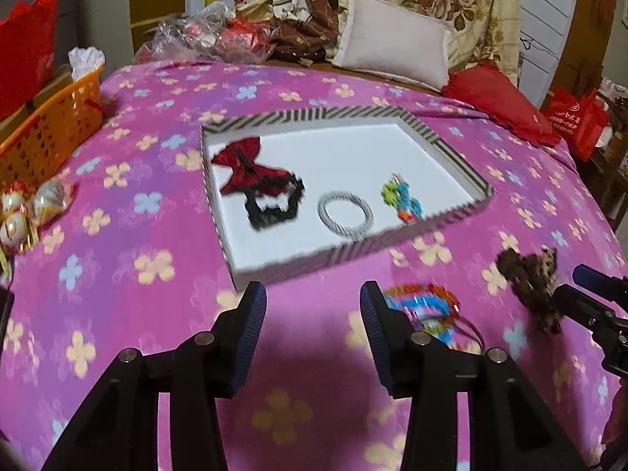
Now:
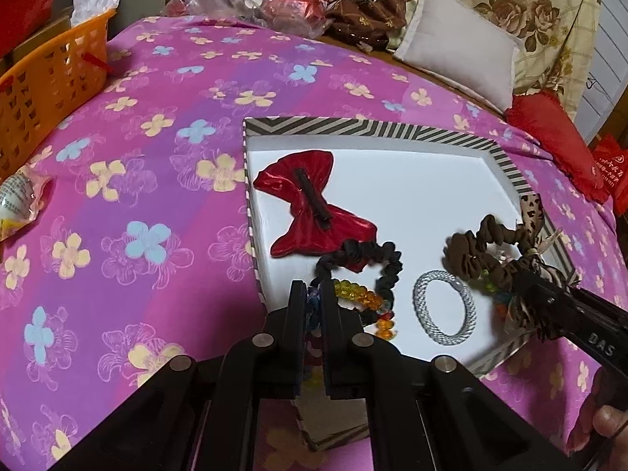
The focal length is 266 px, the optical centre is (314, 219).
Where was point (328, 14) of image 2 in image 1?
[271, 40]
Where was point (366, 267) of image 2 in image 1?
[282, 193]
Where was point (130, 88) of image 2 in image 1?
[122, 122]
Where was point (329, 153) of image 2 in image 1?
[257, 136]
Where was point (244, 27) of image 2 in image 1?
[202, 65]
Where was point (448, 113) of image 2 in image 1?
[368, 98]
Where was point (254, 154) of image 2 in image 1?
[210, 146]
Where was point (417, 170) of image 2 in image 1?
[329, 139]
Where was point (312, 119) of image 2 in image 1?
[244, 117]
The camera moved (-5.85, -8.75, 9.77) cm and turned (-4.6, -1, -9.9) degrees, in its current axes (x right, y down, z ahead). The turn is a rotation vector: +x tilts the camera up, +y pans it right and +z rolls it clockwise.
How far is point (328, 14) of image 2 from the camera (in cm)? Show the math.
In image 1: (271, 40)
Lens distortion: too large to triangulate
Depth ≈ 58.0 cm
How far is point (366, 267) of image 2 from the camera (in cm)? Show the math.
In image 1: (282, 193)
Lens distortion: small
Corrected for the turn = (282, 193) rotated by (4.6, 1, 9.9) degrees = (293, 167)
Disparity in y = 167 - 267 = -100 px
Pixels from centre = 167 - 219 = -52 px
Depth = (focal length * move down - pixels from centre * move ahead) / disparity = (266 * (-8.75) - (-52) * 9.77) / (-100) = (-2327.5 - (-508.04)) / (-100) = -1819.46 / (-100) = 18.2 cm
